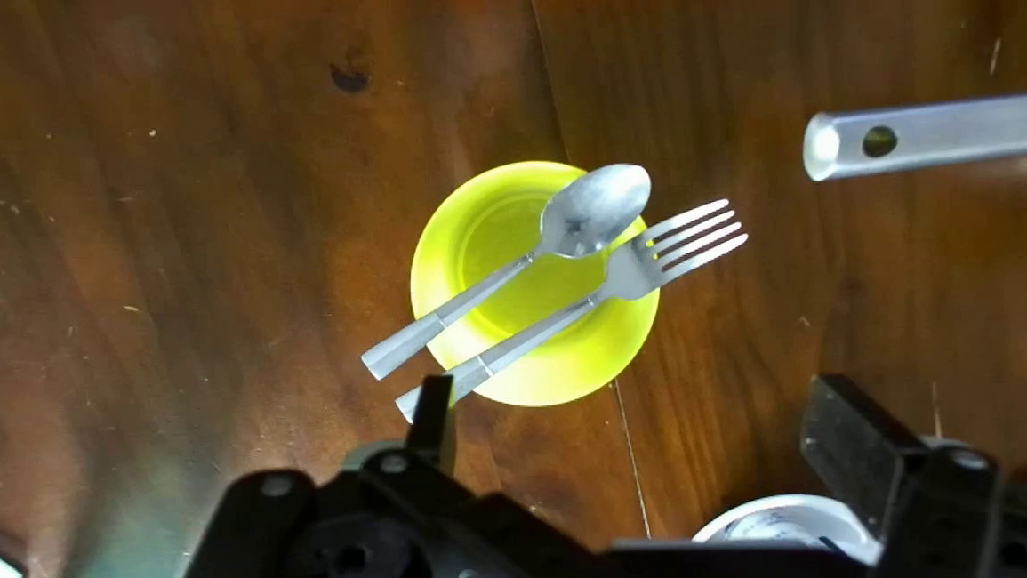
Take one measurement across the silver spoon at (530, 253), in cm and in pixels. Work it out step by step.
Actual span ≈ 15.8 cm
Opposite edges: (367, 367), (648, 173)
Span in pixels = √((648 - 367)² + (367 - 173)²) = 341 px
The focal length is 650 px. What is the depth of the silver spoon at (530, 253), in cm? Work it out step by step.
Distance from the camera = focal length × actual span / span in pixels = 650 × 15.8 / 341 = 30.1 cm
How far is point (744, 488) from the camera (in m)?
0.400
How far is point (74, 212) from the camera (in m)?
0.353
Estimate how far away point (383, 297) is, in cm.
36.6
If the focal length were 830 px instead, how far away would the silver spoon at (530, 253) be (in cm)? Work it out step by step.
Distance from the camera = focal length × actual span / span in pixels = 830 × 15.8 / 341 = 38.5 cm
